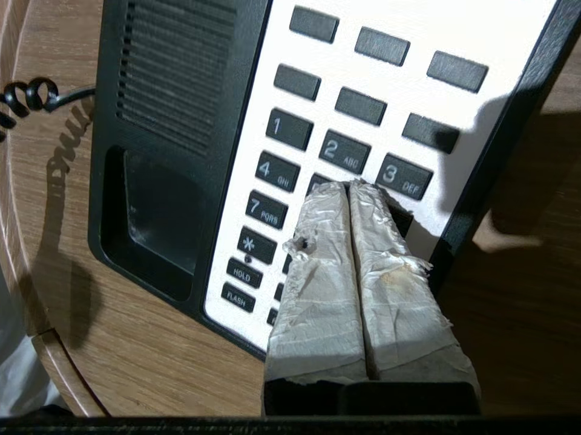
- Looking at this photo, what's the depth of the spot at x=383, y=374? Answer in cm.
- 6.9cm
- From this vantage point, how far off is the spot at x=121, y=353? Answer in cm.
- 23.7cm
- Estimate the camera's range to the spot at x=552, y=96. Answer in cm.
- 12.4cm
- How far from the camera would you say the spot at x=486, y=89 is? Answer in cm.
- 10.2cm
